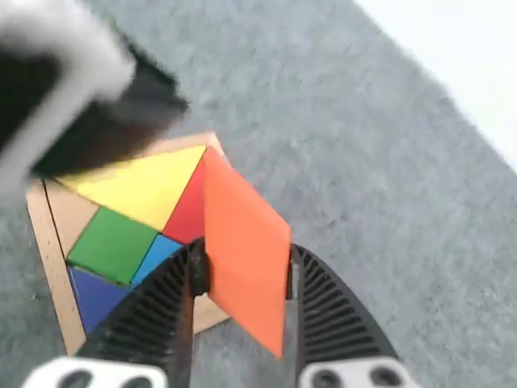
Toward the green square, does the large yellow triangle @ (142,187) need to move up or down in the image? Down.
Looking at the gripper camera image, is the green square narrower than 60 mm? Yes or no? Yes.
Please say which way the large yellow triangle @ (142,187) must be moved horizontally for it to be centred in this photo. Right.
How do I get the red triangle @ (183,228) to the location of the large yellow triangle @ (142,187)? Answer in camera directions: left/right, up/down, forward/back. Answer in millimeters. 25 mm to the left, 24 mm up and 2 mm forward.
